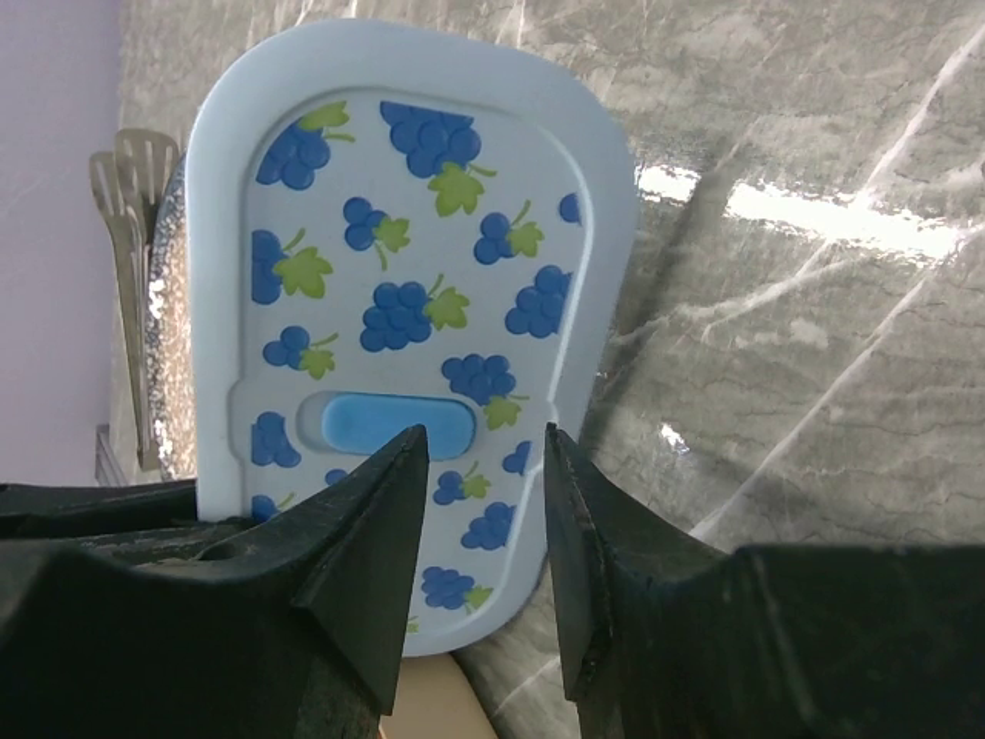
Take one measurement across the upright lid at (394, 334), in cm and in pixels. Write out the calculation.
Real size: about 10.1 cm
Edges: (189, 279), (592, 388)
Size in the image = sqrt((592 - 189)^2 + (388 - 279)^2) = 417 px
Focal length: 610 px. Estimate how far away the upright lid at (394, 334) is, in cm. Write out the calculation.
Depth = focal length * real size / size in the image = 610 * 10.1 / 417 = 14.8 cm
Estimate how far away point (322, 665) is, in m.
0.070
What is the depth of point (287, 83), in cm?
11.8
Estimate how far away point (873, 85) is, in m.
0.124
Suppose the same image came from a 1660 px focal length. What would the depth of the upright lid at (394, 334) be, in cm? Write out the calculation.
Depth = focal length * real size / size in the image = 1660 * 10.1 / 417 = 40.2 cm
